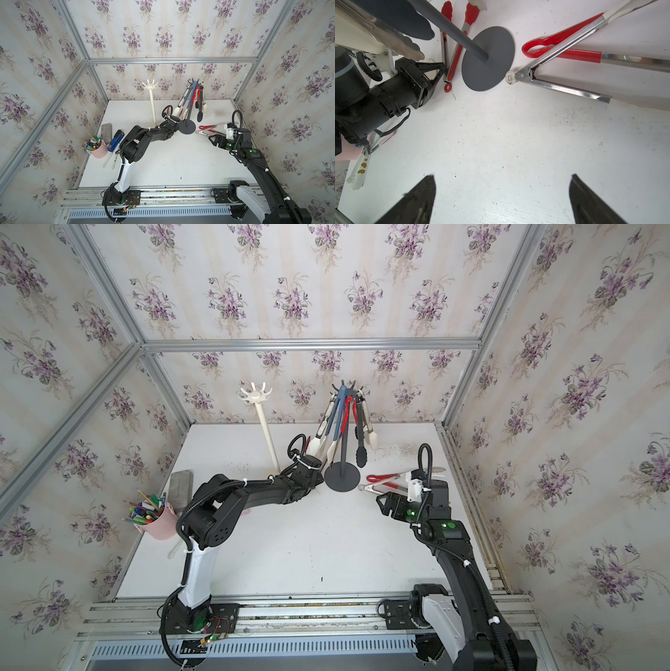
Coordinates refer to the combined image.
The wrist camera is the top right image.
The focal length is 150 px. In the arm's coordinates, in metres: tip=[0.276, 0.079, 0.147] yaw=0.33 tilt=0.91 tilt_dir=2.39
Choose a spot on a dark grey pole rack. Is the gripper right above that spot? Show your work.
Dark grey pole rack: pixel (446, 26)
Where the gripper would land: (553, 166)
Offset right in the picture ≈ -0.118 m
Offset up in the picture ≈ 0.193 m
Picture right, in the arm's axes = (cos(yaw), sin(yaw)) = (cos(0.33), sin(0.33)) = (0.946, 0.324)
Picture up, in the arm's axes = (-sin(yaw), cos(yaw)) = (-0.324, 0.946)
Move = offset right · picture right + offset up · picture up = -0.118 · (0.946, 0.324) + 0.193 · (-0.324, 0.946) = (-0.174, 0.144) m
Goal = tip + move = (0.276, 0.079) + (-0.174, 0.144) = (0.102, 0.223) m
Distance to move = √((-0.174)² + 0.144²) = 0.226 m
Lined up (within 0.02 m)? 0.226 ≥ 0.02, so no
